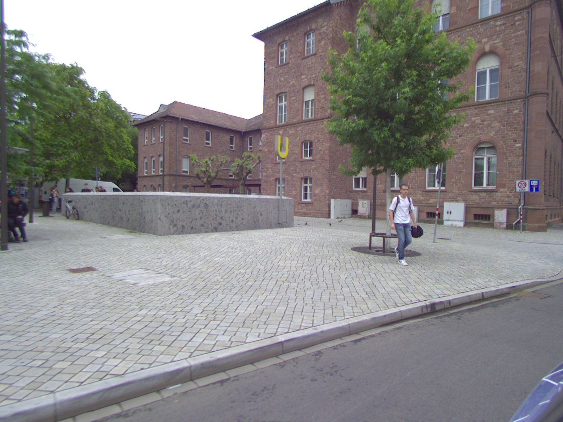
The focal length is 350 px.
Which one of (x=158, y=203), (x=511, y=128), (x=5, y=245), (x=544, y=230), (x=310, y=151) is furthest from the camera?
(x=310, y=151)

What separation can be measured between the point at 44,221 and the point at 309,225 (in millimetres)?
13335

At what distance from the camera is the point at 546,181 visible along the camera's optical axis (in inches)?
879

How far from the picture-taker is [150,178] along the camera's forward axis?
4917 cm

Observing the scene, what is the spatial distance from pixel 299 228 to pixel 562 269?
10332mm

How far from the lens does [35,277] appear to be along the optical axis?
6.59 m

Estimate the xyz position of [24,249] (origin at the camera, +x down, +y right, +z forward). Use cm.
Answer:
(98, -682, 911)

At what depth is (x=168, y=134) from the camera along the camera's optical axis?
150ft

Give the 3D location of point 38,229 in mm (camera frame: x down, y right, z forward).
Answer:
(699, -9306, 13161)

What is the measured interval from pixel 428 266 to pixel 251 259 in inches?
160

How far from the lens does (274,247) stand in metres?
10.4

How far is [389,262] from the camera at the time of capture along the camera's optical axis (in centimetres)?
830

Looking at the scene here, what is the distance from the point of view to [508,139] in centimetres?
2023

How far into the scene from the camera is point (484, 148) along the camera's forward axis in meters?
21.4

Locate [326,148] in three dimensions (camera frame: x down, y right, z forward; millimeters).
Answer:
(-4311, 3216, 25202)

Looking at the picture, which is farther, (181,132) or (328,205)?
(181,132)

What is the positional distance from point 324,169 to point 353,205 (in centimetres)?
366

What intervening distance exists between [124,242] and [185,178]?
38402 mm

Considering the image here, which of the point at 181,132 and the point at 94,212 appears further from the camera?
the point at 181,132

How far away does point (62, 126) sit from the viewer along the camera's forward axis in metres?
26.3

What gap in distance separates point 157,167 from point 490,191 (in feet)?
132

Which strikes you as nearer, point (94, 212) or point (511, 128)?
point (94, 212)

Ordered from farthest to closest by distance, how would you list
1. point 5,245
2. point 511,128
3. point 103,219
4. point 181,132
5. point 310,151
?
point 181,132 > point 310,151 > point 511,128 > point 103,219 > point 5,245
